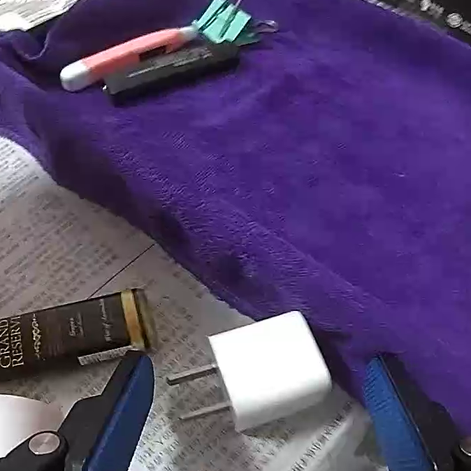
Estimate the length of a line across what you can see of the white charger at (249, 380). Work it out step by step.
Physical size ≈ 2.8 cm
Endpoints: (231, 329), (264, 423)
Apparent size = √((264 − 231)² + (423 − 329)²) = 100 px
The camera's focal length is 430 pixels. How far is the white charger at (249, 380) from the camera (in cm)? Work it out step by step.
Distance = focal length × physical size ÷ apparent size = 430 × 2.8 ÷ 100 = 12.0 cm
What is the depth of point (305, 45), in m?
0.258
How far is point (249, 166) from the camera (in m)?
0.187
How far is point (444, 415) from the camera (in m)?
0.082
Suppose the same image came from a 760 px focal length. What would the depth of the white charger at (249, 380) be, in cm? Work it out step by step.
Distance = focal length × physical size ÷ apparent size = 760 × 2.8 ÷ 100 = 21.3 cm
